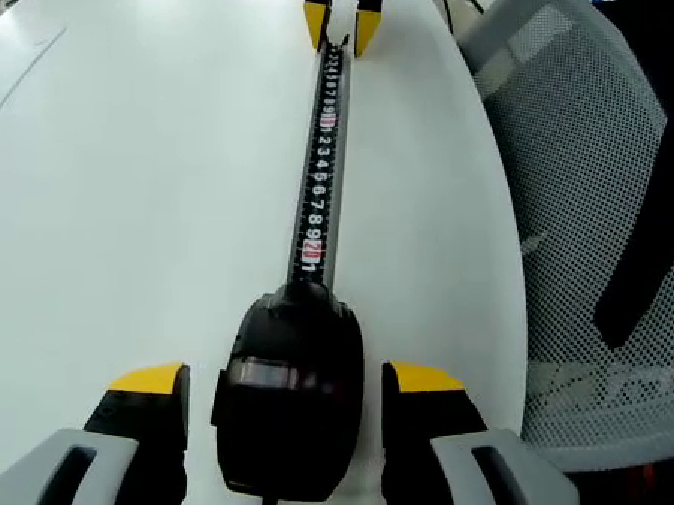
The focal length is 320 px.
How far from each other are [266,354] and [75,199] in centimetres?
21.5

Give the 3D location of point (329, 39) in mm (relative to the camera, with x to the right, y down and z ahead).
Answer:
(-2, -219, 274)

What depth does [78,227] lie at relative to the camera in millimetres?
172

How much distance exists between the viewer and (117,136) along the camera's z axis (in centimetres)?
20.3

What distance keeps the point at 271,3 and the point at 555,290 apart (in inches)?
17.10

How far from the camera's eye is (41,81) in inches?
8.69

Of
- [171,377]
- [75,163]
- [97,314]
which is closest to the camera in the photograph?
[171,377]

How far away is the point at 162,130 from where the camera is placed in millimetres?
211

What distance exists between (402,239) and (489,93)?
0.869ft

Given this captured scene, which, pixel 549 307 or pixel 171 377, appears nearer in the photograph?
pixel 171 377

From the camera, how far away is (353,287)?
0.19 m

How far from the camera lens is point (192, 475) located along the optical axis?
132mm

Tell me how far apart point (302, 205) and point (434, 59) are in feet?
0.78

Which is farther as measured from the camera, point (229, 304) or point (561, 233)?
point (561, 233)

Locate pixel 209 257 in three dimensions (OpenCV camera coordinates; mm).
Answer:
(-77, 4, 182)

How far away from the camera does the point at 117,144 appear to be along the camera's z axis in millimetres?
201

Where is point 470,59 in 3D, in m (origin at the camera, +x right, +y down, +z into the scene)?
(0.174, -0.231, 0.315)

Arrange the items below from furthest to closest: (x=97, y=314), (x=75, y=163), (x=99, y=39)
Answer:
1. (x=99, y=39)
2. (x=75, y=163)
3. (x=97, y=314)

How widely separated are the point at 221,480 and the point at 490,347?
0.18 m

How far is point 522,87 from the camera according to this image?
0.897ft

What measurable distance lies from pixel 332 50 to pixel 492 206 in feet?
0.66

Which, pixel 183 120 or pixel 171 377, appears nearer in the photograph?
pixel 171 377

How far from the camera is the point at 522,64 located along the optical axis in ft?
0.88
